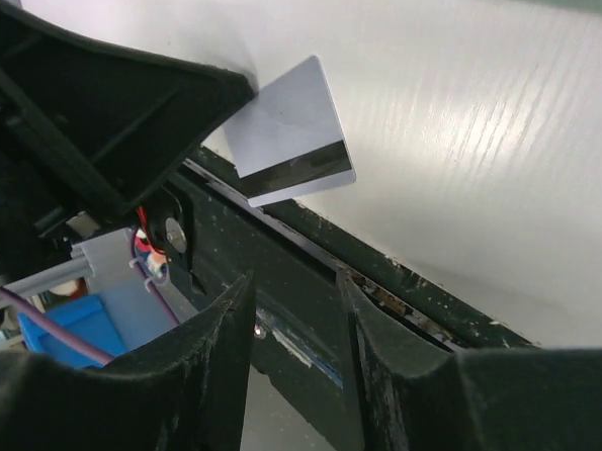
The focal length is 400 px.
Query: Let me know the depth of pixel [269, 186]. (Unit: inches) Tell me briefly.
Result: Maybe 8.4 in.
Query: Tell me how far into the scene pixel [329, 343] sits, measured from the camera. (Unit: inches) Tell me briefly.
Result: Close to 8.7 in.
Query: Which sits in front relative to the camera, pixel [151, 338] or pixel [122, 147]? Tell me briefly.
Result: It's pixel [122, 147].
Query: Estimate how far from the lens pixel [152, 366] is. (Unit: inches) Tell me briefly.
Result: Its depth is about 2.8 in.
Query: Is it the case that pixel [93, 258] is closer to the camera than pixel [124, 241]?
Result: no
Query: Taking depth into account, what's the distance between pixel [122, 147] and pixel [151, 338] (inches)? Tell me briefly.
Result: I'd say 16.2 in.
